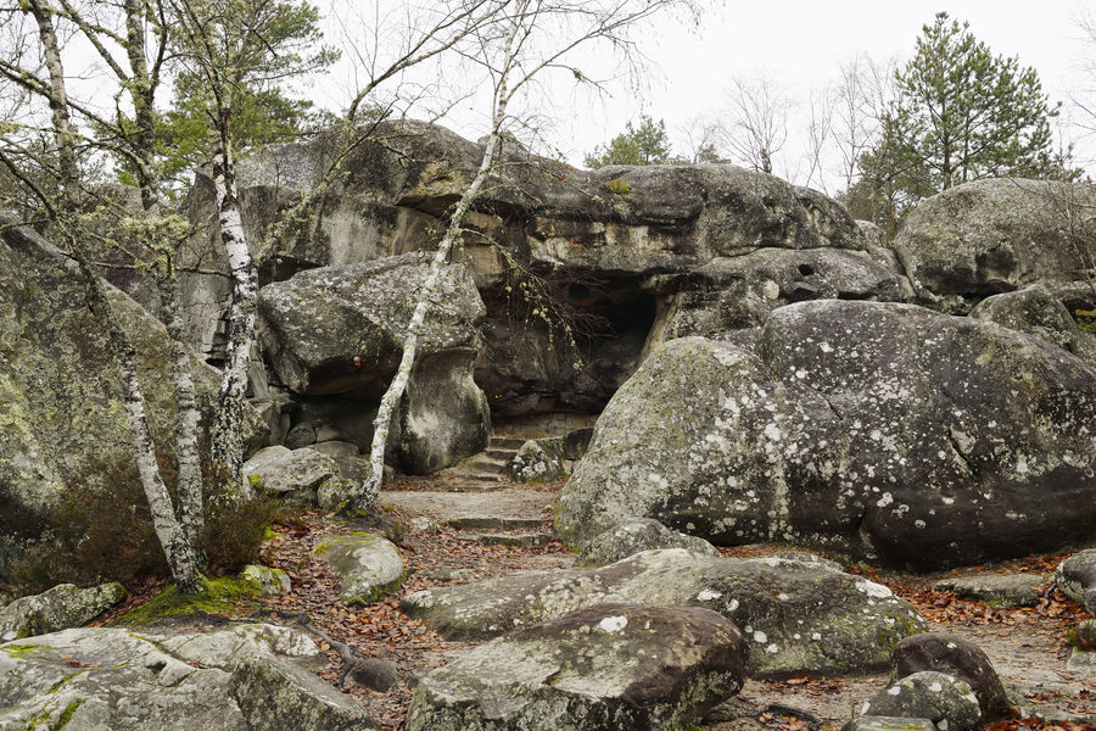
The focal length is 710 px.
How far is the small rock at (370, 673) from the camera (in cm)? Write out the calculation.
Edge pixels: (348, 675), (398, 675)
Actual span ≈ 35.8 cm
Span in pixels = 398 - 348 = 50 px
Depth = focal length * actual span / span in pixels = 710 * 35.8 / 50 = 508.4 cm
